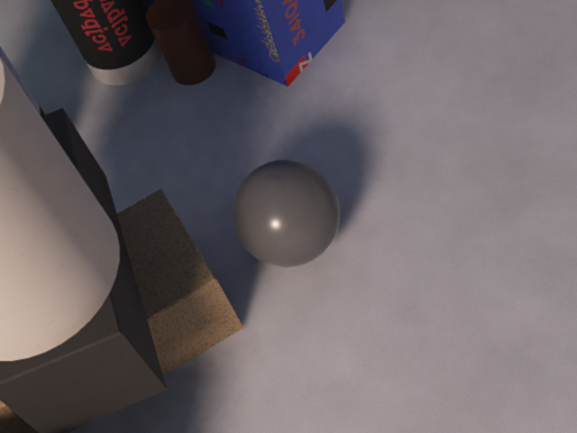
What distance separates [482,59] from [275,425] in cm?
25.2

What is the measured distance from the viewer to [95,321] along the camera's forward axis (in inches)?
14.66

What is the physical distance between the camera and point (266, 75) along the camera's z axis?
0.578 meters

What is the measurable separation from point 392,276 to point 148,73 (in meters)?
0.228

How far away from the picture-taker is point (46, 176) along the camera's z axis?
12.87 inches

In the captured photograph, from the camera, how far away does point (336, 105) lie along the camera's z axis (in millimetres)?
556

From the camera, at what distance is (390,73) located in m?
0.560

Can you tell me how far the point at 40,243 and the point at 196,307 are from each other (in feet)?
0.431

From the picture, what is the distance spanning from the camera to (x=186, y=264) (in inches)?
17.70

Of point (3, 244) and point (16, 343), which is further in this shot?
point (16, 343)

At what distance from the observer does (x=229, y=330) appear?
479mm

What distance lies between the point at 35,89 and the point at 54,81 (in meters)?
0.014

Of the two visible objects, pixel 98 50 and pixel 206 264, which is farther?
pixel 98 50

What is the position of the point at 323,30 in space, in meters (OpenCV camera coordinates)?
(0.022, -0.116, 0.575)

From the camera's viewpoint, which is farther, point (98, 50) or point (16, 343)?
point (98, 50)

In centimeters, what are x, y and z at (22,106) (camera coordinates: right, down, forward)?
(-9.1, -3.8, 31.5)

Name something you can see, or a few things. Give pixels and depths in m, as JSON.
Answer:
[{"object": "ball", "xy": [286, 213], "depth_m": 0.456}]

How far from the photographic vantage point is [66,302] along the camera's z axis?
14.05 inches
